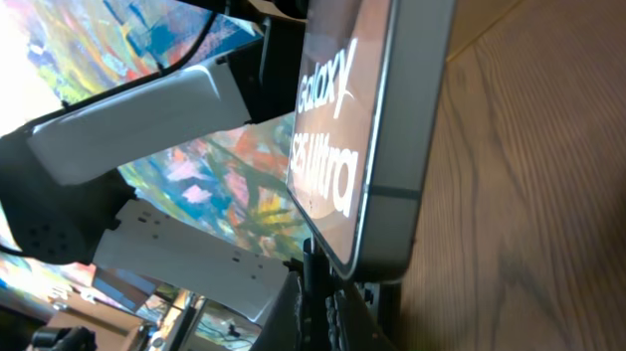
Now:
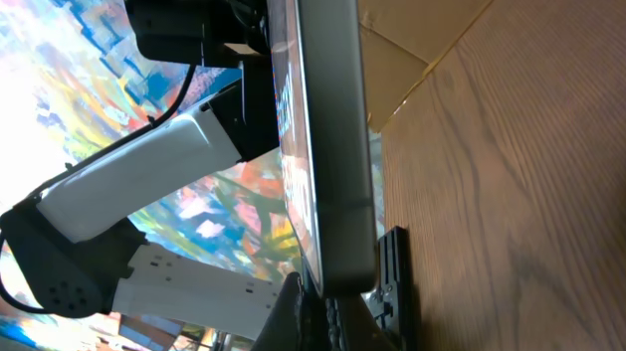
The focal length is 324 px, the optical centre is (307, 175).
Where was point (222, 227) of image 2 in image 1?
[209, 194]
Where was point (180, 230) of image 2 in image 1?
[166, 191]
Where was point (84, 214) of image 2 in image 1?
[74, 159]
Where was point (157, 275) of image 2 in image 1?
[144, 232]
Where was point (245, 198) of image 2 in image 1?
[236, 168]
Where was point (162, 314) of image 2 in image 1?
[144, 273]
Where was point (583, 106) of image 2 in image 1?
[598, 123]
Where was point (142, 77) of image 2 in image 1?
[147, 27]
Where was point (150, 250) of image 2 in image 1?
[139, 205]
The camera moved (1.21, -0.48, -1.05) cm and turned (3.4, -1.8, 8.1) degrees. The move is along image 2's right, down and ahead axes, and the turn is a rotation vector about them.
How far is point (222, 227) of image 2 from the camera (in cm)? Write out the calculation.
Same point in image 1: (209, 194)
Lens distortion: small
Without the rotation = (209, 194) rotated by (-3.4, 1.8, -8.1) degrees = (224, 226)
Disparity in x = 224 - 222 = 2 px, too small to triangulate
Estimated depth ≈ 133.6 cm
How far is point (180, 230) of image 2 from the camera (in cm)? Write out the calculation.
Same point in image 1: (166, 191)
Lens distortion: small
Without the rotation = (166, 191) rotated by (-3.4, 1.8, -8.1) degrees = (182, 229)
Disparity in x = 182 - 180 = 2 px, too small to triangulate
Estimated depth ≈ 140.8 cm
